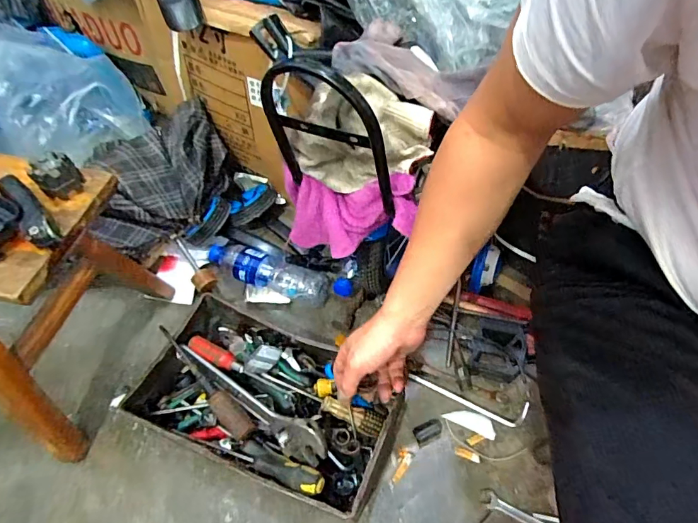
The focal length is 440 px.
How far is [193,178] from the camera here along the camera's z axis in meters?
0.85

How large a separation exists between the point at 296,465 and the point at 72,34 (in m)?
0.97

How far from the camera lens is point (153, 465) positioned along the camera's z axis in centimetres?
71.5

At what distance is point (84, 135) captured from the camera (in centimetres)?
112.4

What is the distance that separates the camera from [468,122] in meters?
0.36

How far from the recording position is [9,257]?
439mm

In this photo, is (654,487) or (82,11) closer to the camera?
(654,487)

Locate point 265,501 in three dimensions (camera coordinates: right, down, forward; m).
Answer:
(-0.121, 0.357, 0.673)

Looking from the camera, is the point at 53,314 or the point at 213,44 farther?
the point at 213,44

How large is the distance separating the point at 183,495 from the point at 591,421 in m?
0.63

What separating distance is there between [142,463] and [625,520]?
70.2cm

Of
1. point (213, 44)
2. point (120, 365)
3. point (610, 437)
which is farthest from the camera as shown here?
point (120, 365)

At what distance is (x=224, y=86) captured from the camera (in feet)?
2.57

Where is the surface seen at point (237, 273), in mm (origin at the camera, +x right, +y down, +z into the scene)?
(-201, 21, 835)

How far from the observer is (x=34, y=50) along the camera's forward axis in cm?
88.2

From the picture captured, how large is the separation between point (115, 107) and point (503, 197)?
947 millimetres

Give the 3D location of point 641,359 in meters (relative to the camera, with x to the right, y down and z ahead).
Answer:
(0.195, 0.065, 0.275)

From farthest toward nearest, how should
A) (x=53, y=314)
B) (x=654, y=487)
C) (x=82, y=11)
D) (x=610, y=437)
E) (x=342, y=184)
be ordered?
(x=82, y=11)
(x=53, y=314)
(x=342, y=184)
(x=610, y=437)
(x=654, y=487)

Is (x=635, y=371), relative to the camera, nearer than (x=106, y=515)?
Yes

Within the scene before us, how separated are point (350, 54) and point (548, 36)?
1.209 feet

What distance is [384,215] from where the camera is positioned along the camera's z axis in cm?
53.2

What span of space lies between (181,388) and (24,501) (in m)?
0.27

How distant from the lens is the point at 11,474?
0.74 meters
